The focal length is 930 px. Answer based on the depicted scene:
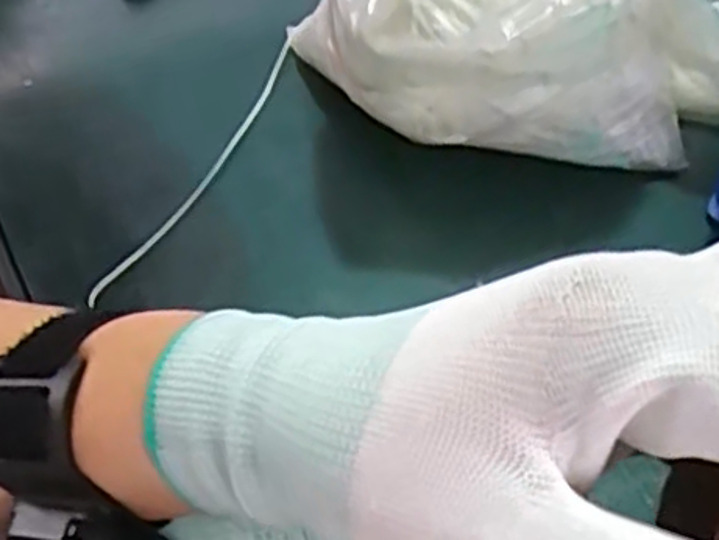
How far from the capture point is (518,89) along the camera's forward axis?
16.33 inches

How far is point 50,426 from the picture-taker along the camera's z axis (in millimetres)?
234

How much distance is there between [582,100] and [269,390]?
27.8 cm

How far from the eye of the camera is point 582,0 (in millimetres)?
392

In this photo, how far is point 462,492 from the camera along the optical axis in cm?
16.3

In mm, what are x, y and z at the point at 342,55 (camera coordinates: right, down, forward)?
(-9, -95, 431)

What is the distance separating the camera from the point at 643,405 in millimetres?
155

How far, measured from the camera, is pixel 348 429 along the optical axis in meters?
0.180

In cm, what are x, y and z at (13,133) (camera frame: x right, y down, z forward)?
(-18.5, -7.2, 49.4)

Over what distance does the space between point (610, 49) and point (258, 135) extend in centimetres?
17.8

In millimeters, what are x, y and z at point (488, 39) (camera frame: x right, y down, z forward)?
(52, -92, 394)

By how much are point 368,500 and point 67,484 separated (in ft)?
0.343

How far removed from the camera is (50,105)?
1.706 feet

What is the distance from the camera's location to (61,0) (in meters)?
0.577

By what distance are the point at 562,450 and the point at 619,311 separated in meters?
0.027

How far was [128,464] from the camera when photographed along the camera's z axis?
0.242 m

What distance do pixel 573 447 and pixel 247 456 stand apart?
0.249ft
